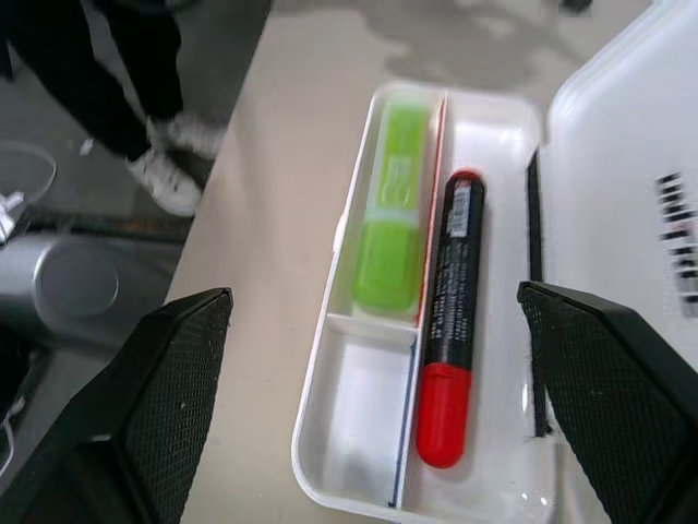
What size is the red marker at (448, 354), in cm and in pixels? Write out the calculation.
Real span ~ 12.1 cm
Edge pixels: (437, 467), (466, 171)
Apparent span = sqrt((466 - 437)**2 + (467 - 171)**2) = 297 px
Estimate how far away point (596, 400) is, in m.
0.074
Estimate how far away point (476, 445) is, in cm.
15.7
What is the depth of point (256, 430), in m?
0.162
